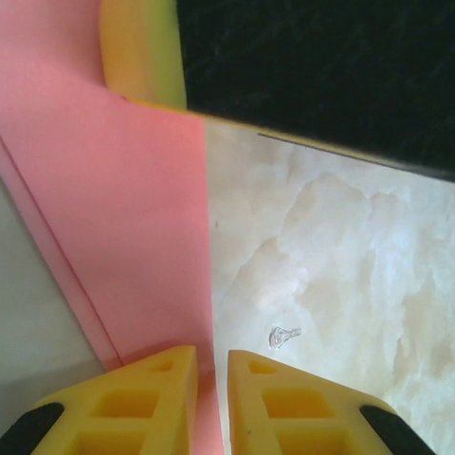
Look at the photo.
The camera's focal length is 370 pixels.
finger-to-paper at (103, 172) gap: 54 millimetres
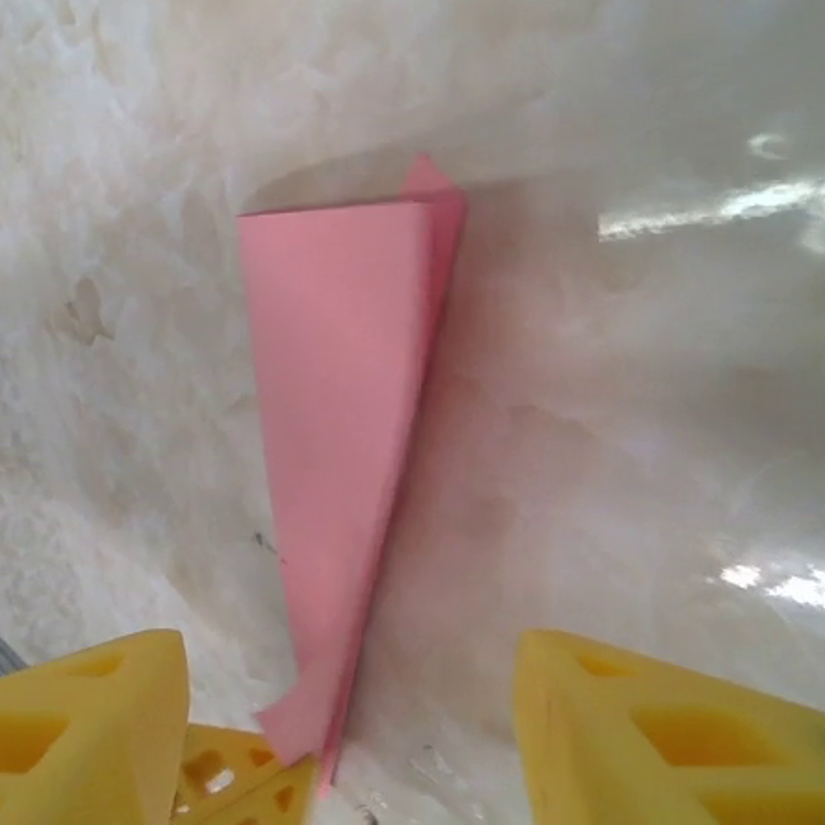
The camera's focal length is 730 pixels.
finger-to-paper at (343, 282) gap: 88 millimetres
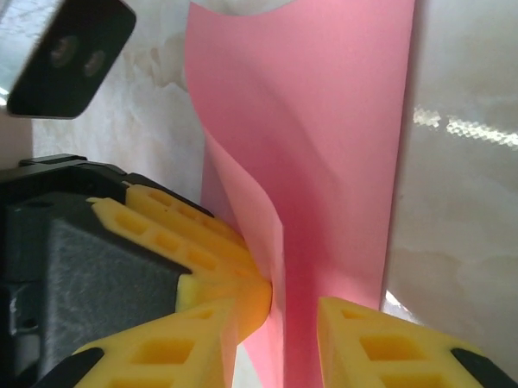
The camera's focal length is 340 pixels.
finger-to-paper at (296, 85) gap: 73 millimetres
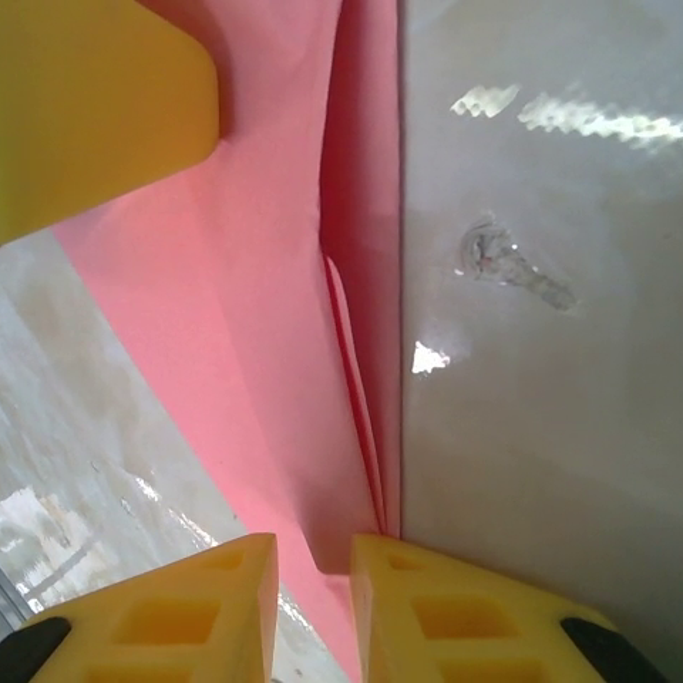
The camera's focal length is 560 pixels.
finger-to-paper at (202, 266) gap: 54 millimetres
